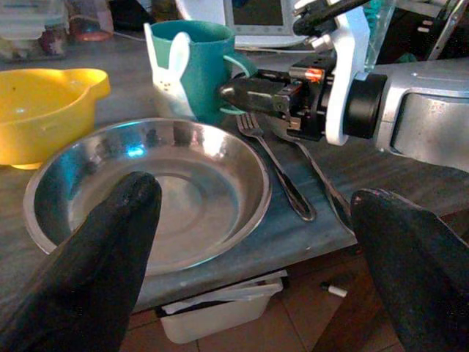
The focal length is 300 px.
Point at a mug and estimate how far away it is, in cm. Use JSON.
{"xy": [193, 54], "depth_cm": 23.1}
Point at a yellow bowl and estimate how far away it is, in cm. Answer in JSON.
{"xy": [30, 131], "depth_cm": 20.8}
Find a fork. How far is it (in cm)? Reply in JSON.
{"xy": [248, 126], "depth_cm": 31.1}
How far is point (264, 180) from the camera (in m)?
0.21
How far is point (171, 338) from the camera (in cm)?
76.8
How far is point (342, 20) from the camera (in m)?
0.17
